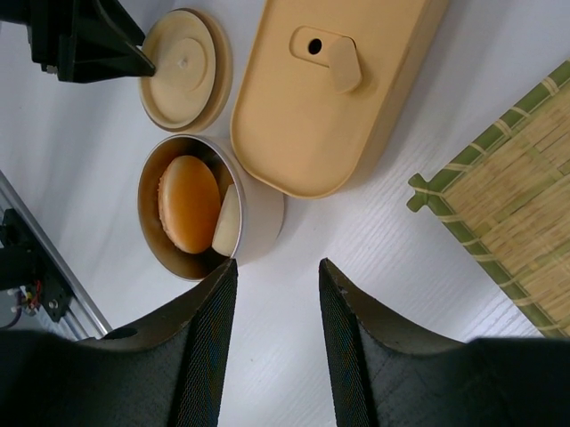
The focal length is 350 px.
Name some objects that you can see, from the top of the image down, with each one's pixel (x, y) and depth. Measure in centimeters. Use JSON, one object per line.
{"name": "beige plastic box", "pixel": [326, 84], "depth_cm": 21.6}
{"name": "beige round lid", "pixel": [190, 86], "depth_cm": 32.3}
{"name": "green bamboo mat", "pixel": [505, 197], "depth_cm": 20.6}
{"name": "orange bread bun", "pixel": [190, 198], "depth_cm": 28.8}

